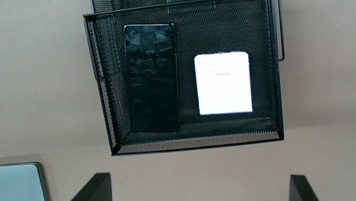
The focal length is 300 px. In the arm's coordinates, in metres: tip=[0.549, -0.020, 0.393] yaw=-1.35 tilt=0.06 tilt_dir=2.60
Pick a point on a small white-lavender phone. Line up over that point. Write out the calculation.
Small white-lavender phone: pixel (223, 83)
Going straight down, the gripper lands at: (221, 85)
Offset right in the picture ≈ 0.003 m
Offset up in the picture ≈ 0.002 m
Picture right, in the arm's axes = (cos(yaw), sin(yaw)) = (cos(-1.35), sin(-1.35)) = (0.219, -0.976)
Picture up, in the arm's axes = (-sin(yaw), cos(yaw)) = (0.976, 0.219)
Move = offset right × picture right + offset up × picture up = 0.003 × (0.219, -0.976) + 0.002 × (0.976, 0.219) = (0.003, -0.002) m
Goal = tip + move = (0.549, -0.020) + (0.003, -0.002) = (0.552, -0.022) m
Length of the move = √(0.003² + (-0.002)²) = 0.004 m
Already lined up (within 0.02 m)? 0.004 < 0.02, so yes
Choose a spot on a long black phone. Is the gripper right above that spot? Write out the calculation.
Long black phone: pixel (152, 78)
Going straight down, the gripper lands at: (221, 85)
Offset right in the picture ≈ -0.097 m
Offset up in the picture ≈ 0.010 m
Picture right, in the arm's axes = (cos(yaw), sin(yaw)) = (cos(-1.35), sin(-1.35)) = (0.219, -0.976)
Picture up, in the arm's axes = (-sin(yaw), cos(yaw)) = (0.976, 0.219)
Move = offset right × picture right + offset up × picture up = -0.097 × (0.219, -0.976) + 0.010 × (0.976, 0.219) = (-0.011, 0.097) m
Goal = tip + move = (0.549, -0.020) + (-0.011, 0.097) = (0.538, 0.077) m
Length of the move = √((-0.011)² + 0.097²) = 0.098 m
Lined up (within 0.02 m)? 0.098 ≥ 0.02, so no
